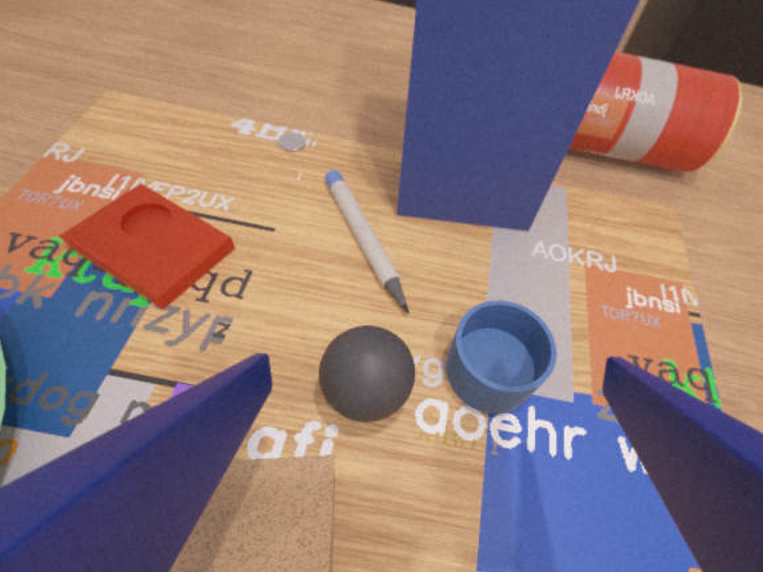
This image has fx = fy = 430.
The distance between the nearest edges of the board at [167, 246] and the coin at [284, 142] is 81mm.
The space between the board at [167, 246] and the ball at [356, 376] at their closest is 90mm.
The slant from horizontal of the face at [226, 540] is 27 deg.
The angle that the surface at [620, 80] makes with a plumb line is 58 deg.
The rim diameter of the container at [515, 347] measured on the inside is 42mm.
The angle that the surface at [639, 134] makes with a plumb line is 6 deg.
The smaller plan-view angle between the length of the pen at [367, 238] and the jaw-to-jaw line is 62 deg.
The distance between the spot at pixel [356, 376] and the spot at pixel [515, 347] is 92mm.
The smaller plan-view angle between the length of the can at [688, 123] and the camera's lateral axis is 11 deg.
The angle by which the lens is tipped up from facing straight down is 35 deg.
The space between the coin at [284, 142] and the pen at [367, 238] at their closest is 36mm.
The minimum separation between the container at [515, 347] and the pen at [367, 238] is 28mm.
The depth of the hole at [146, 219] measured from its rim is 4mm.
